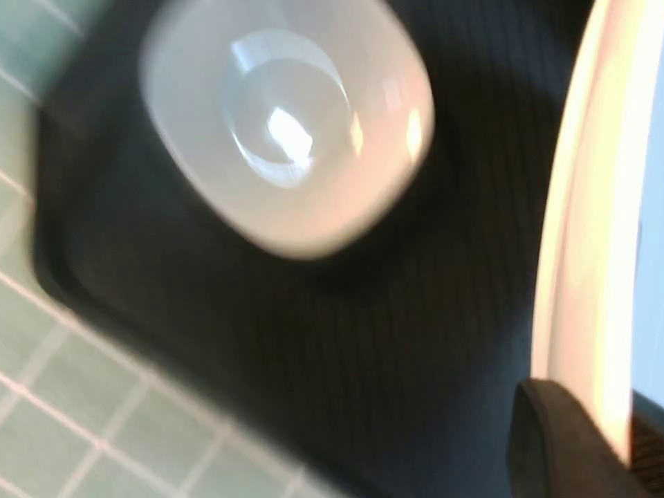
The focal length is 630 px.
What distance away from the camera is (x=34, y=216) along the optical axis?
1.004 feet

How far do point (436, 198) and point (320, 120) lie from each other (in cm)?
7.8

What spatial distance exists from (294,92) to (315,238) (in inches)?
3.17

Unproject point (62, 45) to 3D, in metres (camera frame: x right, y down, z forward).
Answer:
(-0.129, -0.098, 0.307)

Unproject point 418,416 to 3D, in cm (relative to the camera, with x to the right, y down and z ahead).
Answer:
(4.8, 9.3, 34.7)

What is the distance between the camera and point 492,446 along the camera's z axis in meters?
0.357

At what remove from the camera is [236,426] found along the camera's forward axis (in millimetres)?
328

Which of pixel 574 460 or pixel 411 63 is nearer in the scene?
pixel 574 460

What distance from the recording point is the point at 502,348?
359 millimetres

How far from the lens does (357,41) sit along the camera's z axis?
31.9cm

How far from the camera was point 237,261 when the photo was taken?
326 millimetres

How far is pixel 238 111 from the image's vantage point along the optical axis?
319 mm

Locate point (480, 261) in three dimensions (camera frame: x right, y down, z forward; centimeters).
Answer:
(8.4, 0.7, 35.6)

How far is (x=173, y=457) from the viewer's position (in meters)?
0.320

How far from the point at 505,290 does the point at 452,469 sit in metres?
0.106

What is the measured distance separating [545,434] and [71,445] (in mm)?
282

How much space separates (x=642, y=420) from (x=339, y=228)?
0.218m

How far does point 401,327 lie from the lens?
34.5 cm

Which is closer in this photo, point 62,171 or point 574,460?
point 574,460

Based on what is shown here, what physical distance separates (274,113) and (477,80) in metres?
0.118

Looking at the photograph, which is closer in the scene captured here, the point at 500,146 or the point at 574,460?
the point at 574,460
